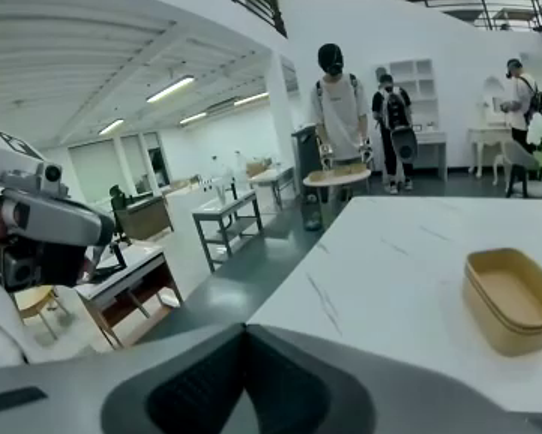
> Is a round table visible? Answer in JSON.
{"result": true}
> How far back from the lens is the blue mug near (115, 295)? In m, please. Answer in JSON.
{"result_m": null}
